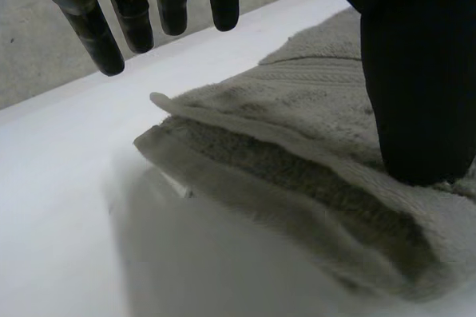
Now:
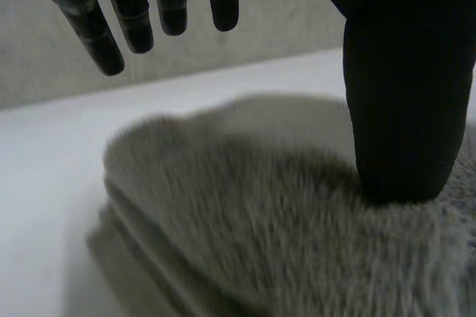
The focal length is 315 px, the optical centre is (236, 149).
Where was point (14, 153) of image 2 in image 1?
[48, 133]
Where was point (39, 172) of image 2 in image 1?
[76, 144]
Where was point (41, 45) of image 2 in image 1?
[47, 27]
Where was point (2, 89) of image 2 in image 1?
[21, 78]
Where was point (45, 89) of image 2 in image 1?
[61, 71]
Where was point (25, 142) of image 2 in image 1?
[56, 122]
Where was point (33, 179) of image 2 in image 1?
[71, 151]
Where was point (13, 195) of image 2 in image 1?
[57, 167]
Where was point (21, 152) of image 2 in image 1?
[54, 131]
